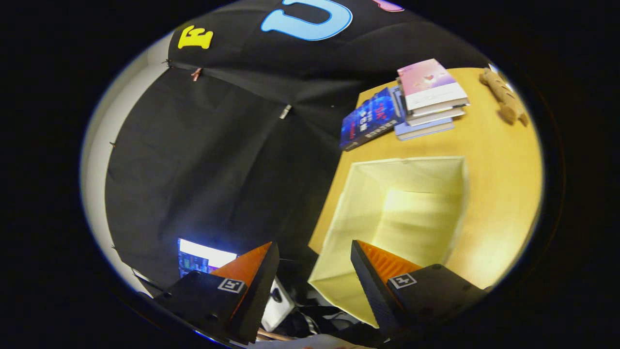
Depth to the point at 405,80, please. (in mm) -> 319 millimetres
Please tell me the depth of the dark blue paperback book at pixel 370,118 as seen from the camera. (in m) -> 0.451 metres
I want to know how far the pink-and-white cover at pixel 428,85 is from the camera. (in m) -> 0.245 metres
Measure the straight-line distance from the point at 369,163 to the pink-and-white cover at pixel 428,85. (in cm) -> 31.5 centimetres
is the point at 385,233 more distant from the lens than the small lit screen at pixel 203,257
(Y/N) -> N
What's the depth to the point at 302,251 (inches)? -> 35.0 inches
